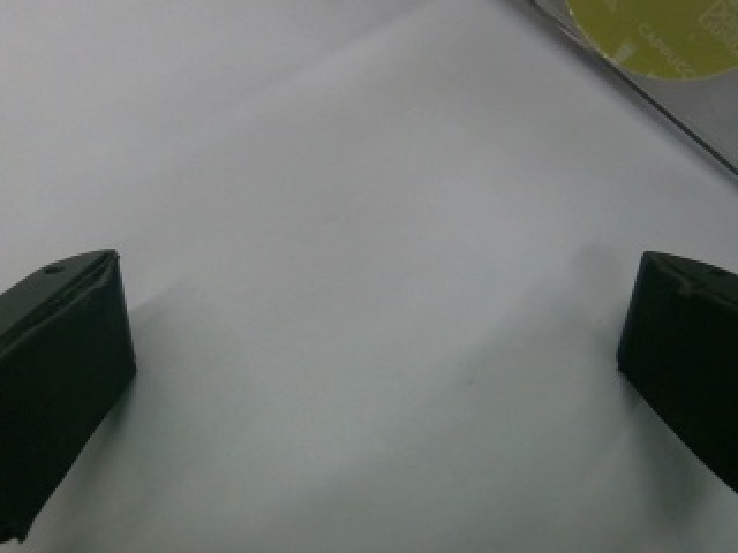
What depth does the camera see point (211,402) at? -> 93 mm
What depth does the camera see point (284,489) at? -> 88 mm
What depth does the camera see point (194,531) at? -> 84 mm
